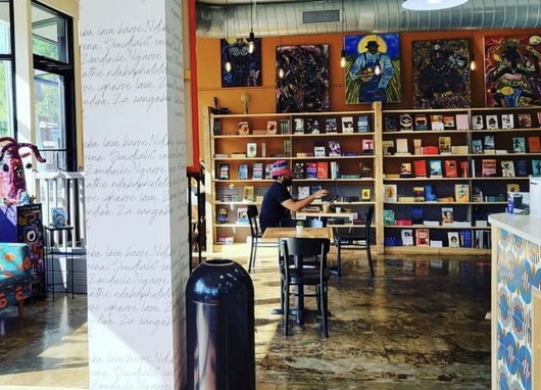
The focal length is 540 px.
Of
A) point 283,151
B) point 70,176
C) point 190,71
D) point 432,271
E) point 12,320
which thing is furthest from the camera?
point 283,151

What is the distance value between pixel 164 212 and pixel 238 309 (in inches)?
28.4

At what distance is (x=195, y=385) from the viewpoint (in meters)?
3.25

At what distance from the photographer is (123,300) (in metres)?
3.25

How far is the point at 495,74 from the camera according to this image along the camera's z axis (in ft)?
29.9

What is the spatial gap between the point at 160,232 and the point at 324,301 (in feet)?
7.77

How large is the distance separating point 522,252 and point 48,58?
6765 mm

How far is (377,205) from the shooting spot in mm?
9178

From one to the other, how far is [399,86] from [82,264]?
594cm

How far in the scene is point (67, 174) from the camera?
21.6 feet

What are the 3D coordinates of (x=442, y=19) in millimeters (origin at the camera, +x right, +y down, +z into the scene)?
(2494, -2558, 7936)

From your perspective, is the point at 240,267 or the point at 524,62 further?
the point at 524,62

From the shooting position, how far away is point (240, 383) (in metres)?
3.24

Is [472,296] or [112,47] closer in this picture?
[112,47]

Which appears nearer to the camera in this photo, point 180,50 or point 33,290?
point 180,50

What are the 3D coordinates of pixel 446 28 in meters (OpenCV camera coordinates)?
(2.59, -2.47, 8.06)

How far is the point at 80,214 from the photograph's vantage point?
681 centimetres

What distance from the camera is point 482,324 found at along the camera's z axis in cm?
561

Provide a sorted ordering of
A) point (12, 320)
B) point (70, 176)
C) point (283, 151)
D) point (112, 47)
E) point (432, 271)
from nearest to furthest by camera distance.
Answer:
point (112, 47)
point (12, 320)
point (70, 176)
point (432, 271)
point (283, 151)

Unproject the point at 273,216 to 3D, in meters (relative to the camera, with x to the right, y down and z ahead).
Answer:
(0.02, 0.27, 6.91)

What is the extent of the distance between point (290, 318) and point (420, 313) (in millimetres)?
1377

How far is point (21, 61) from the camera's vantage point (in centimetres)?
676

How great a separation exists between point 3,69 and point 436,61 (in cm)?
678
